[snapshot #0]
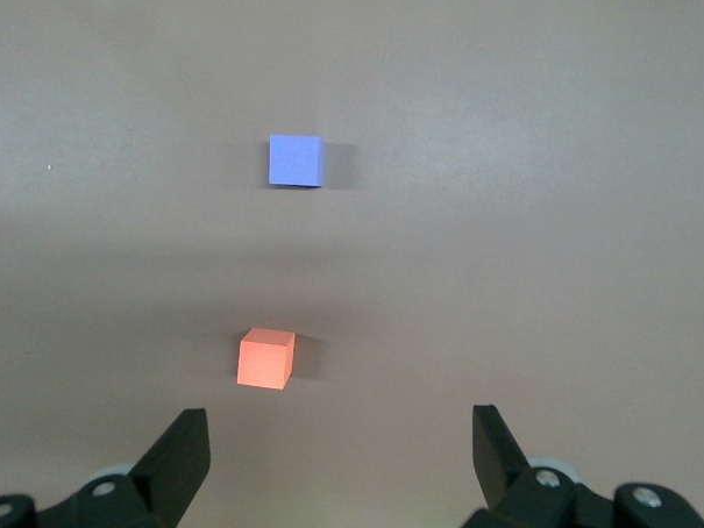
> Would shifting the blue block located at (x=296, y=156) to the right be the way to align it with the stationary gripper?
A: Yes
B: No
A
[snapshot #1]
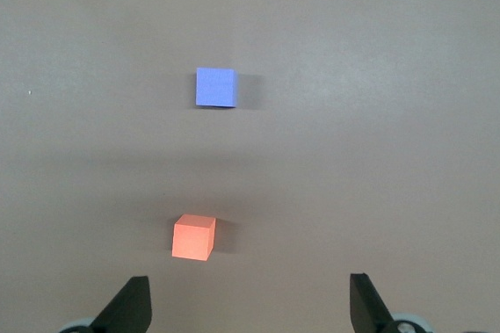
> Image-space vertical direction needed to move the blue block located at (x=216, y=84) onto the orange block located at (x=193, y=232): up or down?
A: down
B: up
A
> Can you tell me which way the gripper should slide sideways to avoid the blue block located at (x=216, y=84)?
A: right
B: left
A
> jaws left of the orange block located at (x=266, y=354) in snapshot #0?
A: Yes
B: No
B
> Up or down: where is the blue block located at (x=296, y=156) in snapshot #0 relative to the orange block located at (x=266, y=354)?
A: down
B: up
B
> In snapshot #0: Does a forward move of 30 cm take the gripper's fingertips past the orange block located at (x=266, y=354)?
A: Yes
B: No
B
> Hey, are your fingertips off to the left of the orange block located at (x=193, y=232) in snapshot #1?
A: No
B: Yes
A
